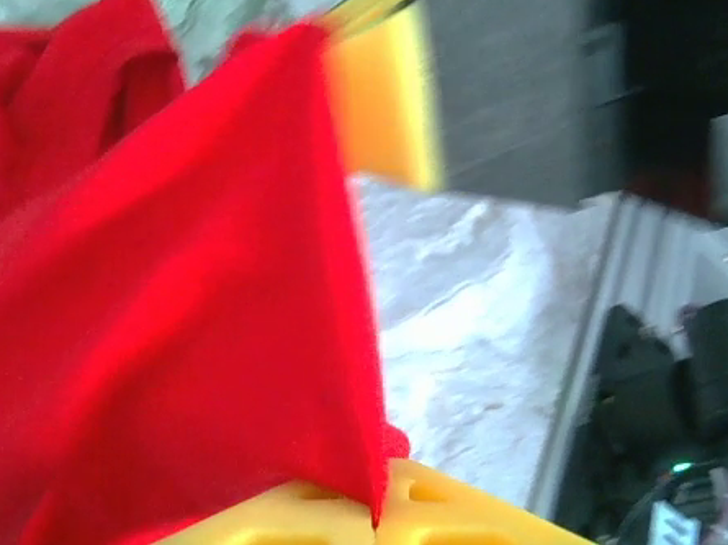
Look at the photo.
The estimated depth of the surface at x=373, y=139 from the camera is 12.2 cm.
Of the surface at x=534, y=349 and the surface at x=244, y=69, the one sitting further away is the surface at x=534, y=349.
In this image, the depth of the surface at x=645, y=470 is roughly 41.9 cm.
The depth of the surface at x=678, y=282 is 56.9 cm.
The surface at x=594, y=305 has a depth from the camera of 49.5 cm.
